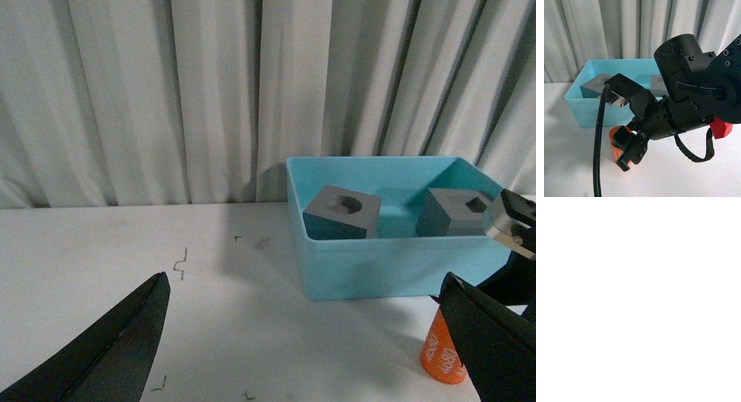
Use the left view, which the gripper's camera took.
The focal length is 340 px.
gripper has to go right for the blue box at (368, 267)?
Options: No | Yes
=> Yes
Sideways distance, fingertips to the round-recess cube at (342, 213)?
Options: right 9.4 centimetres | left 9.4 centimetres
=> right 9.4 centimetres
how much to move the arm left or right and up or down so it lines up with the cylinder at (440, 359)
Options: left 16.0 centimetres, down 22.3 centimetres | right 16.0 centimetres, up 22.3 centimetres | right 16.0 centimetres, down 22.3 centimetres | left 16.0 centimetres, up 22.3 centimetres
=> right 16.0 centimetres, down 22.3 centimetres
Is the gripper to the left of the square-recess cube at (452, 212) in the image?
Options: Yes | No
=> Yes
